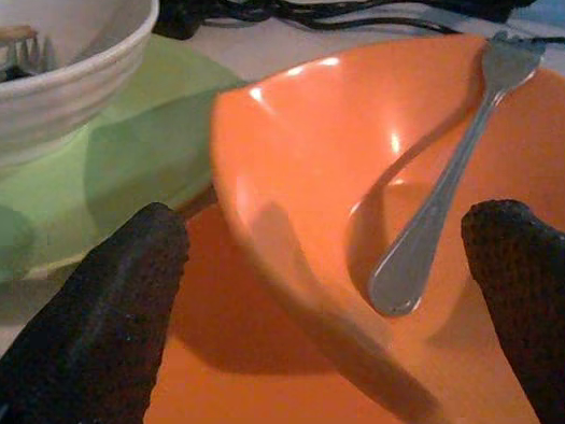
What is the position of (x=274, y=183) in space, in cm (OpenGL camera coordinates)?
(-0.3, 1.1, -16.3)

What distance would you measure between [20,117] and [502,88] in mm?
204

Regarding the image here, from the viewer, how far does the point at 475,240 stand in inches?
3.82

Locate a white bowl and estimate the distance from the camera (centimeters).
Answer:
(42, 32), 23.4 centimeters

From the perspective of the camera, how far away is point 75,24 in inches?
9.11

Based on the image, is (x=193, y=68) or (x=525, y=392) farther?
(x=193, y=68)

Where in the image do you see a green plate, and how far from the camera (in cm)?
(107, 161), 21.2 cm

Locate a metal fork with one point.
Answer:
(450, 195)

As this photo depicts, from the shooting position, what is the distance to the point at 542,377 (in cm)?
7.4

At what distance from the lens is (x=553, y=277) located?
71mm

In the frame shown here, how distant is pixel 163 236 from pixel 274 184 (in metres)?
0.080

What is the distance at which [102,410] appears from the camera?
0.064 m

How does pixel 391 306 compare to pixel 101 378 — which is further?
pixel 391 306

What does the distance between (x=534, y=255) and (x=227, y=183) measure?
91 mm

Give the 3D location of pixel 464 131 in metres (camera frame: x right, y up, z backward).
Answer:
(0.084, 0.037, -0.196)

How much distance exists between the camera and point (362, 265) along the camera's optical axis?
173mm

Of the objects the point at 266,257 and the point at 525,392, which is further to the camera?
the point at 266,257

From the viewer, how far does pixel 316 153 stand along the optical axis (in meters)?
0.189

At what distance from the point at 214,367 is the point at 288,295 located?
4.8cm

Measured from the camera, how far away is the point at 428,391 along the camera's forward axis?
94 mm
